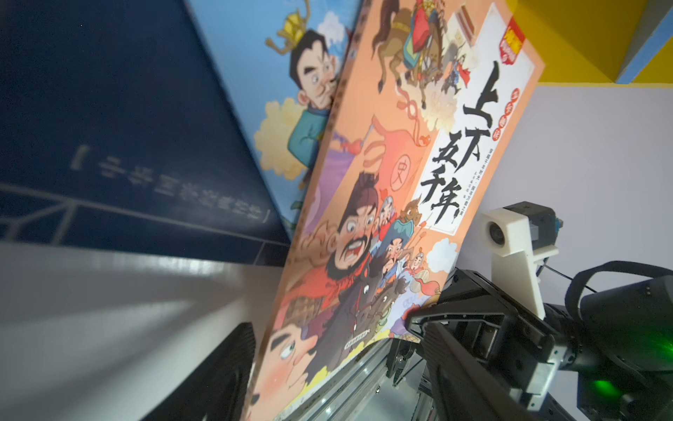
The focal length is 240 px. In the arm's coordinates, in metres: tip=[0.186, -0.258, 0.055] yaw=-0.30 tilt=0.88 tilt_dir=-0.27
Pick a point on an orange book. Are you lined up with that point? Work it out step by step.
Orange book: pixel (442, 69)
Going straight down, the gripper lands at: (304, 308)
Offset right in the image ≈ 0.078 m
Offset up in the image ≈ 0.091 m
Image right, in the arm's axes = (cos(yaw), sin(yaw)) = (cos(-0.30), sin(-0.30)) = (0.955, -0.296)
Image up, in the arm's axes = (-sin(yaw), cos(yaw)) = (0.296, 0.955)
Move = offset right × image right + offset up × image up = 0.078 × (0.955, -0.296) + 0.091 × (0.296, 0.955) = (0.101, 0.064) m
Goal = tip + move = (0.186, -0.258) + (0.101, 0.064) = (0.287, -0.194) m
Distance to move = √(0.101² + 0.064²) = 0.120 m
Lined up (within 0.02 m)? 0.120 ≥ 0.02, so no
